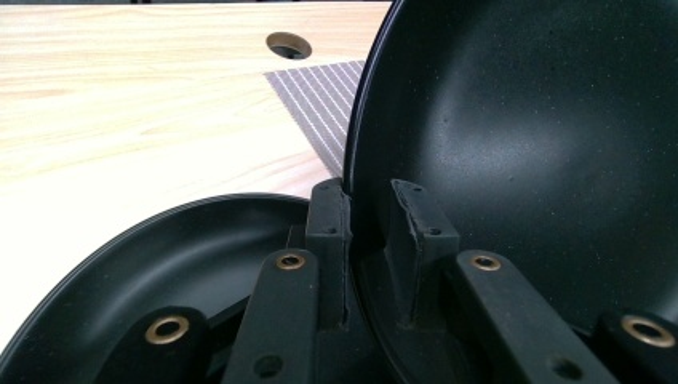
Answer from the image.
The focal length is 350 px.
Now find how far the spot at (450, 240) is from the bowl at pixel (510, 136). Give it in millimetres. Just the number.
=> 90
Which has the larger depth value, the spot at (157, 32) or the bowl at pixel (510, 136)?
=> spot at (157, 32)
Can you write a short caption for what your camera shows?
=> A black gripper holds the rim of one round, dark dish beside another on a light wooden table.
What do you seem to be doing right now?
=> Picking up or placing a dark dish
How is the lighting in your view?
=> Bright, with the table washed out at the left
